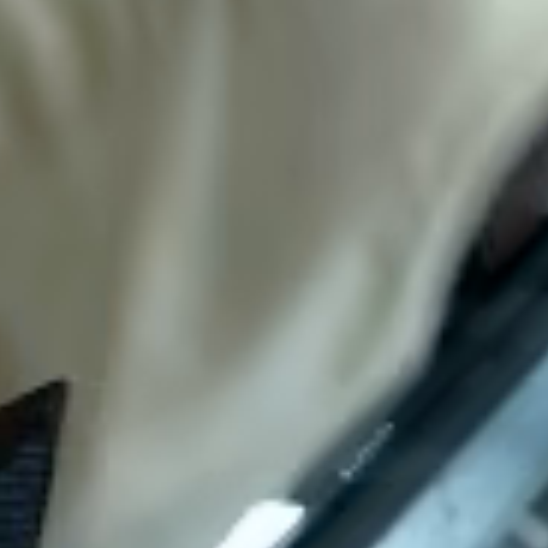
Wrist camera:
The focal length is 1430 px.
[INFO] sensor-to-point <461, 419> distance: 20.8 in.
[INFO] point <330, 491> z-depth: 19.7 in.
[INFO] depth reading for point <467, 533>: 20.7 in.
